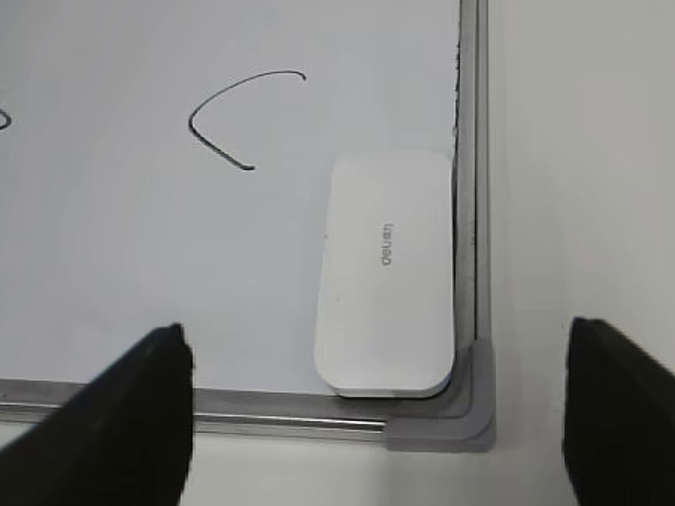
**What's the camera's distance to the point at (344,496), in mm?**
322 mm

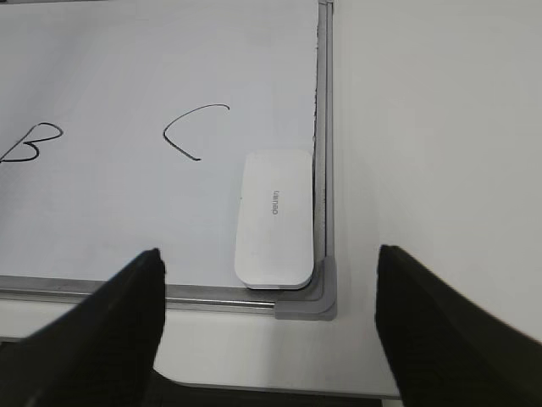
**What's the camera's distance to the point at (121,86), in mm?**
490 mm

